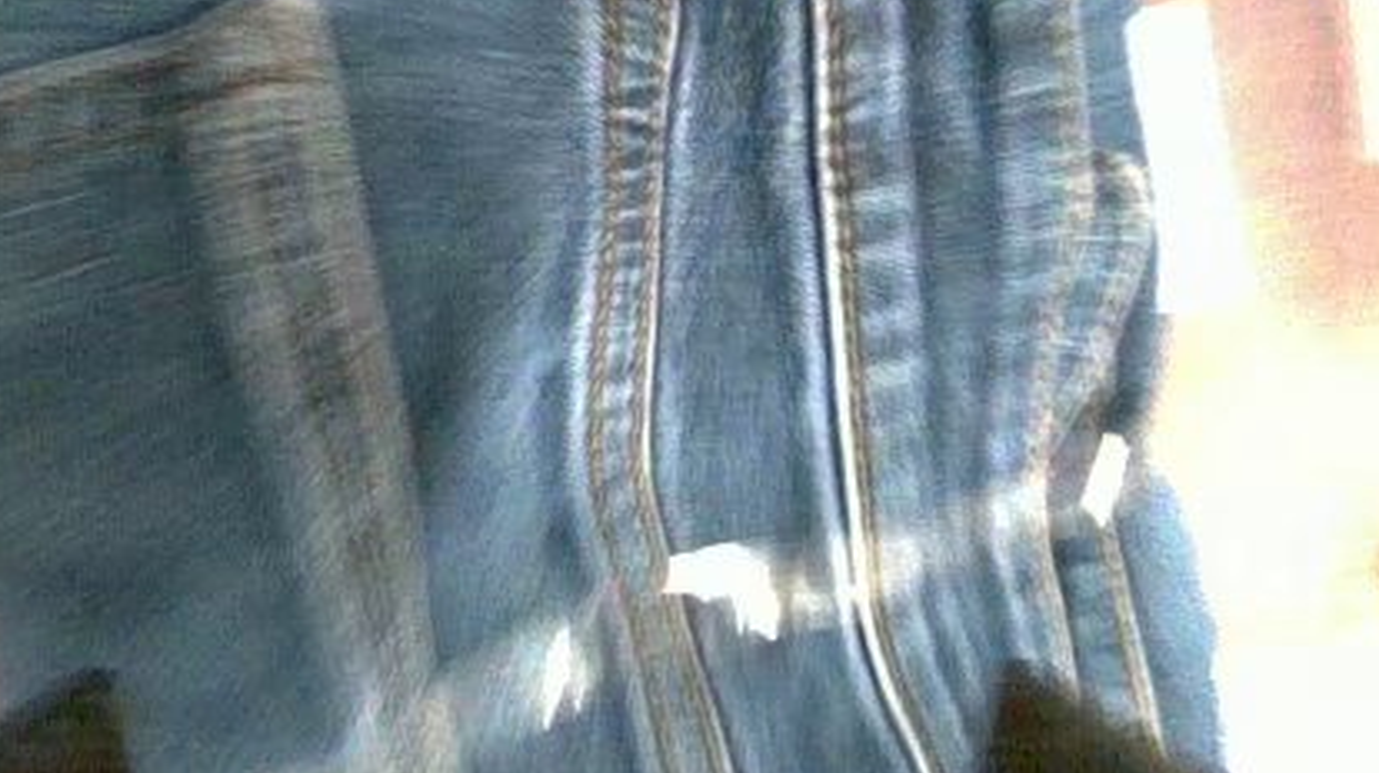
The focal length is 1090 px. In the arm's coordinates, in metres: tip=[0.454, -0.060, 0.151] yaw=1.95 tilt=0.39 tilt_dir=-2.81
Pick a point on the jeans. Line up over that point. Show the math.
Jeans: at (631, 411)
Going straight down, the gripper lands at: (555, 556)
Error right in the image ≈ 0.010 m
Error up in the image ≈ 0.021 m
Image right, in the arm's axes = (cos(yaw), sin(yaw)) = (cos(1.95), sin(1.95)) = (-0.370, 0.929)
Image up, in the arm's axes = (-sin(yaw), cos(yaw)) = (-0.929, -0.370)
Move = error right × image right + error up × image up = 0.010 × (-0.370, 0.929) + 0.021 × (-0.929, -0.370) = (-0.023, 0.002) m
Goal = tip + move = (0.454, -0.060) + (-0.023, 0.002) = (0.431, -0.058) m
Length of the move = √((-0.023)² + 0.002²) = 0.023 m
Lined up before moving (within 0.02 m)? 0.023 ≥ 0.02, so no
